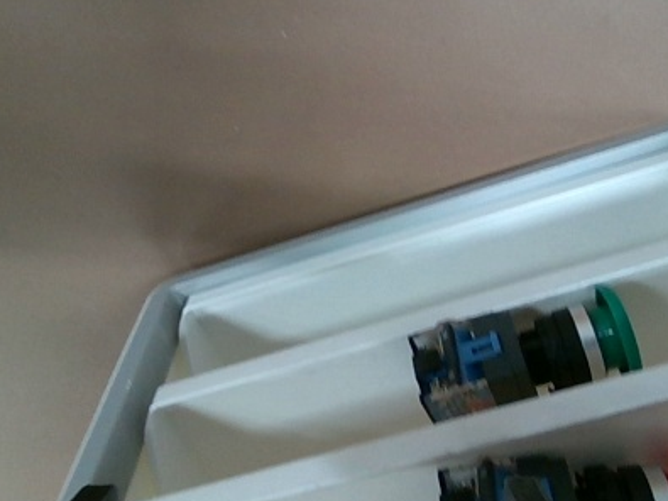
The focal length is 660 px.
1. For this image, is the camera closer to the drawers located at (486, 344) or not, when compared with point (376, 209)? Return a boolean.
true
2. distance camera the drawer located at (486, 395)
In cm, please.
22.2 cm
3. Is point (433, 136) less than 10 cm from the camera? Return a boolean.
false
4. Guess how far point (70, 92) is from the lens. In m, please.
0.299 m
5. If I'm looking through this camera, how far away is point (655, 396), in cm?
17.5 cm
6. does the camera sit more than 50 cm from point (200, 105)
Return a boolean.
false
